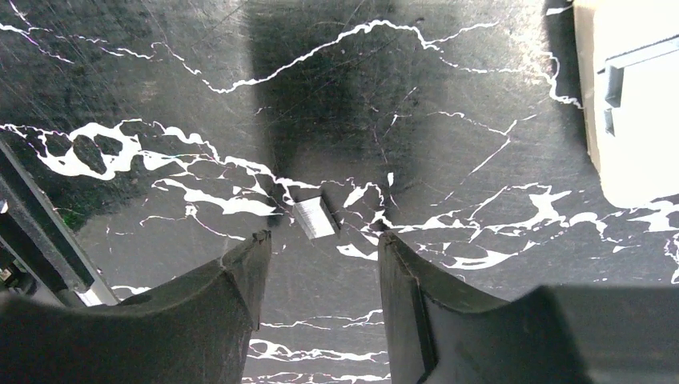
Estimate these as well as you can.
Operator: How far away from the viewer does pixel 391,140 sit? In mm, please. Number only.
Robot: 123
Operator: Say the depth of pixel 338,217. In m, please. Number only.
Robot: 0.149
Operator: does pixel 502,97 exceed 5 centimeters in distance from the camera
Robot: yep
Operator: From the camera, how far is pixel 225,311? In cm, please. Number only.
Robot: 8.6
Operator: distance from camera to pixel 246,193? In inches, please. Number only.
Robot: 5.6
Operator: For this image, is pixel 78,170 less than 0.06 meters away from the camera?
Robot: nope
